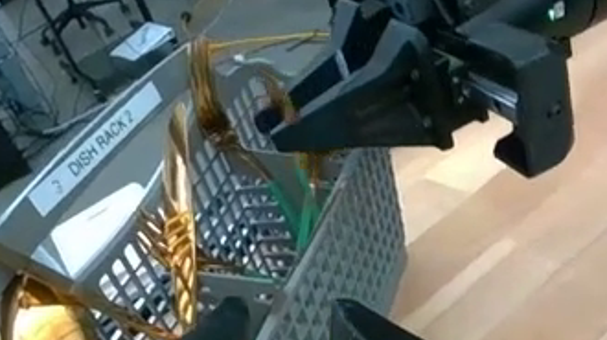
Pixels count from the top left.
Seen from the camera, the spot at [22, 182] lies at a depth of 275 centimeters.
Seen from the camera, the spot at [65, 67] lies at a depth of 353 centimeters.
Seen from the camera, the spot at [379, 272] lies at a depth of 39 centimeters.
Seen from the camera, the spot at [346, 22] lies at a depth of 32 centimeters.
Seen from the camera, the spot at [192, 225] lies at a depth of 32 centimeters.
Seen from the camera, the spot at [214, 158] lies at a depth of 36 centimeters.
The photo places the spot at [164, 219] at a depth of 32 centimeters.
